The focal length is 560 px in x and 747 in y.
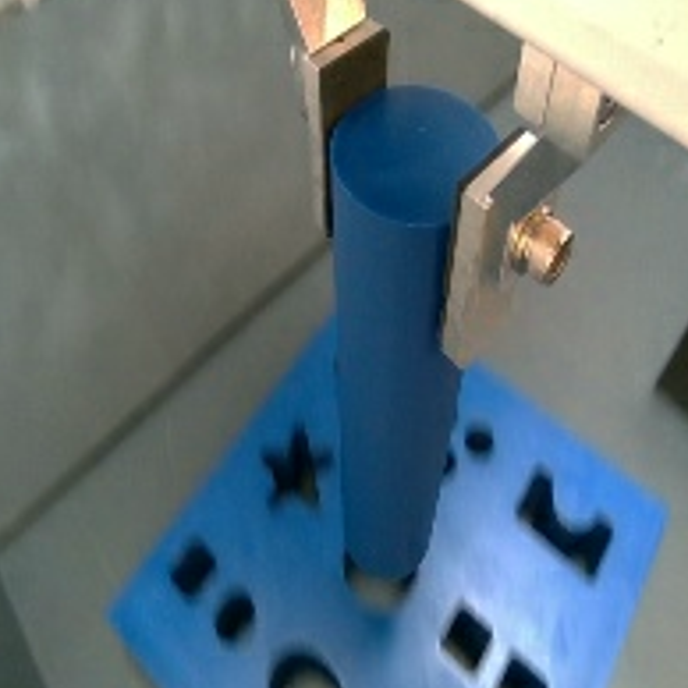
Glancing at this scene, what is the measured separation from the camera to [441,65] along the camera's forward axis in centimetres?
52.1

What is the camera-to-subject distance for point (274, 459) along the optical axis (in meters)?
0.349

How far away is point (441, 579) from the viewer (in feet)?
0.984

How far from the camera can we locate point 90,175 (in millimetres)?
390

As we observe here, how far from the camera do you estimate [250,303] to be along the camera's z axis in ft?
1.474

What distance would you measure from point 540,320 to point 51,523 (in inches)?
14.80

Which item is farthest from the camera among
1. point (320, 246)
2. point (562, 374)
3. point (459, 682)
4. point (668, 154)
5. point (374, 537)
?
point (668, 154)

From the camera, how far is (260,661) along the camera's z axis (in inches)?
11.28

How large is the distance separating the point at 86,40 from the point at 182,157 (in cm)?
8.1

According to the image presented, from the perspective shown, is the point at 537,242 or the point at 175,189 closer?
the point at 537,242

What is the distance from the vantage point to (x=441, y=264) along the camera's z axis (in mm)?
132

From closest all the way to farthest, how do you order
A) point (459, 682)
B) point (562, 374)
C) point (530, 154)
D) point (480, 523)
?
1. point (530, 154)
2. point (459, 682)
3. point (480, 523)
4. point (562, 374)

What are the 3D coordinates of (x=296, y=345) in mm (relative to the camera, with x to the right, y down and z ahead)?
(-37, 1, 438)

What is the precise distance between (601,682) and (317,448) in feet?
0.599

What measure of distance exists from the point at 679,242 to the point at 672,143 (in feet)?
0.330

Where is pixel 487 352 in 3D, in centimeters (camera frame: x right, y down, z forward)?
(11.1, 0.5, 42.6)

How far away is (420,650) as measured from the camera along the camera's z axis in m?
0.284

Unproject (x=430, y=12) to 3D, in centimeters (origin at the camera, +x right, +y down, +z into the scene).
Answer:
(8.0, -22.7, 51.3)

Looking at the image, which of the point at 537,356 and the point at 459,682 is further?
the point at 537,356

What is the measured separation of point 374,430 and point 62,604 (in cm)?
28.1

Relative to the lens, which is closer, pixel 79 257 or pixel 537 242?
pixel 537 242

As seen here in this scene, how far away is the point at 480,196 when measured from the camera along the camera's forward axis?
109mm

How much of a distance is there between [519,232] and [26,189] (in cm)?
35.8
